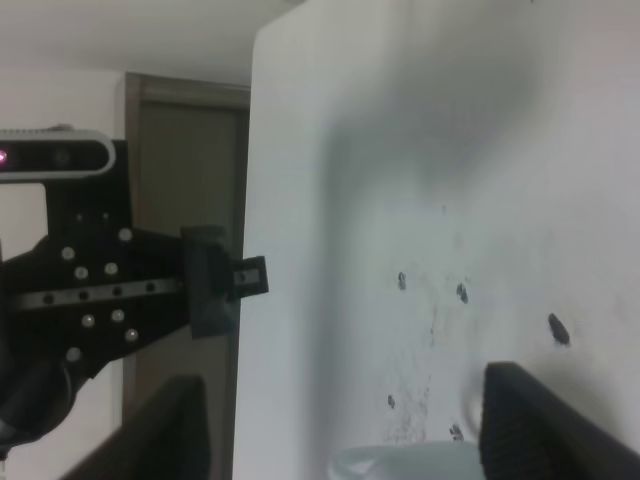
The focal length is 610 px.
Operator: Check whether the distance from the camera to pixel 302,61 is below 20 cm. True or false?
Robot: false
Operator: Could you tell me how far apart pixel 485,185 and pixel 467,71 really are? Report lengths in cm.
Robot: about 6.5 cm
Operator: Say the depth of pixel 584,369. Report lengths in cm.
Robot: about 25.7 cm
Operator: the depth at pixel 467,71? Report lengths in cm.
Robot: about 33.1 cm
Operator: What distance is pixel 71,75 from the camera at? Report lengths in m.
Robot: about 0.795 m
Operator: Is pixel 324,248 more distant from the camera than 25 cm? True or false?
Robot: true
